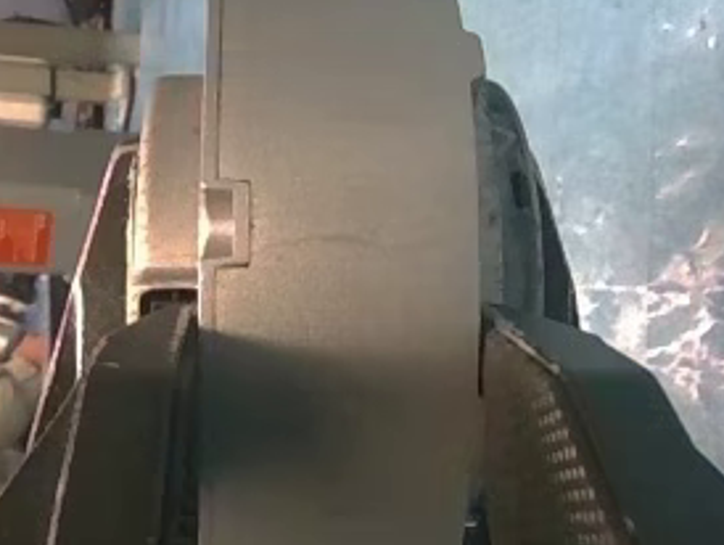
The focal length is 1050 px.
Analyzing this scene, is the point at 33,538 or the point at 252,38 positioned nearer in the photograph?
the point at 33,538

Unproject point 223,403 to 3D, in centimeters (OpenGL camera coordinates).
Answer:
(-1.2, -1.2, -9.3)

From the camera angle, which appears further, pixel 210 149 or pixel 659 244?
pixel 659 244

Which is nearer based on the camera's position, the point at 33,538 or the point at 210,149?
the point at 33,538

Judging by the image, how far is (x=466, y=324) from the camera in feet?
0.309

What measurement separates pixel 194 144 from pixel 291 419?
0.031 metres

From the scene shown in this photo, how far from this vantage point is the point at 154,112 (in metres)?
0.109

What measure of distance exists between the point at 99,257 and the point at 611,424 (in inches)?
2.44

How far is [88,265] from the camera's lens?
0.116m

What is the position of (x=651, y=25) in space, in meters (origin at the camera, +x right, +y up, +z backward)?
(0.055, 0.048, -0.208)

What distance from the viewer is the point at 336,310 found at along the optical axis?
0.304 feet

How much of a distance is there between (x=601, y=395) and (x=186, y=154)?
0.158 ft

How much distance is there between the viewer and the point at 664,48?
204 mm

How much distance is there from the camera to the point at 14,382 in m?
0.973

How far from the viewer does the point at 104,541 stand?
6.6 centimetres

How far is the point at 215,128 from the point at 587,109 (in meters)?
0.145

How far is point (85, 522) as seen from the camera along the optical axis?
0.067m

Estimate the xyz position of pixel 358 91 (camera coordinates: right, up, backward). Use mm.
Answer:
(-1, 17, -100)

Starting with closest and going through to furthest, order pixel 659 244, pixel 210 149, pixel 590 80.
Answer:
pixel 210 149 < pixel 659 244 < pixel 590 80

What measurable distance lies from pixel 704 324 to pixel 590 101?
0.192ft

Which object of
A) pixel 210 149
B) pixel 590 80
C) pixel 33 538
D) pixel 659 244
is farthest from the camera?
pixel 590 80

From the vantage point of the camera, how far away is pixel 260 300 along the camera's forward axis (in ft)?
0.302
